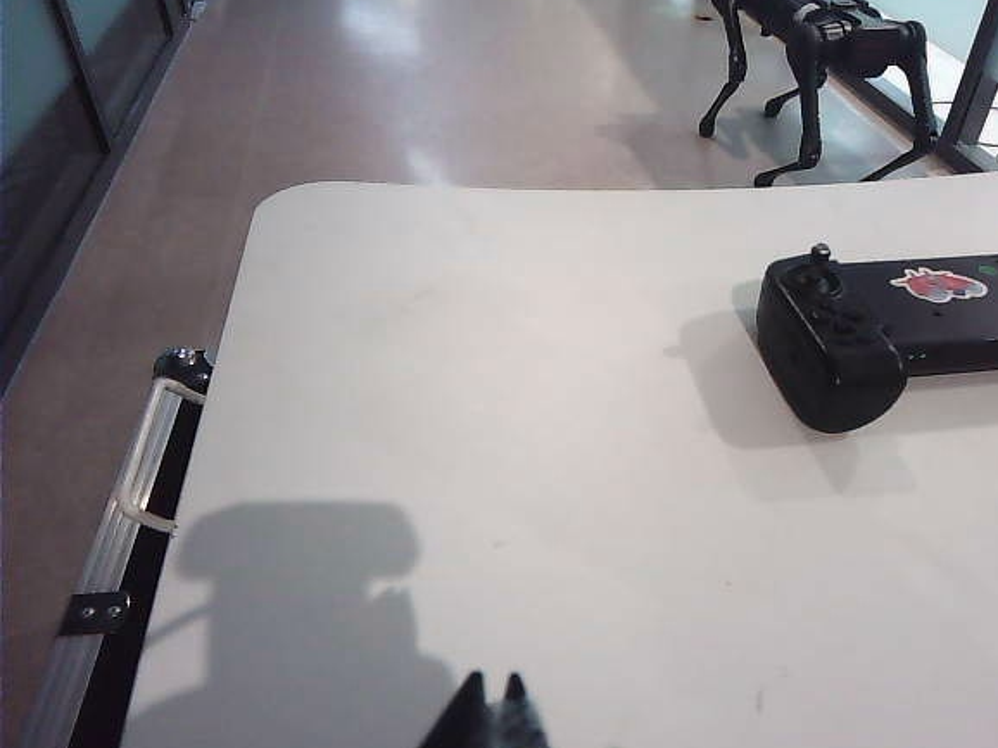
1. In which lateral direction, left or right, does the cartoon sticker located at (x=938, y=287) sit relative to the gripper?
right
2. Determine if the end effector, advanced 6.1 in along its pointing direction, would still be short of the cartoon sticker located at (x=938, y=287). Write 1 for yes and 0 for no.
1
